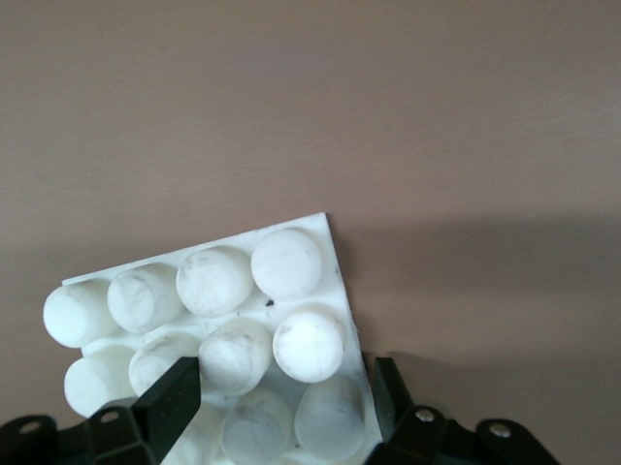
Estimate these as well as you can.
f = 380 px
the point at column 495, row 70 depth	140 mm.
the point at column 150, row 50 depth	163 mm.
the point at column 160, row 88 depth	163 mm.
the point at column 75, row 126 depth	172 mm.
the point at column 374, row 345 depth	155 mm.
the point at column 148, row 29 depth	162 mm.
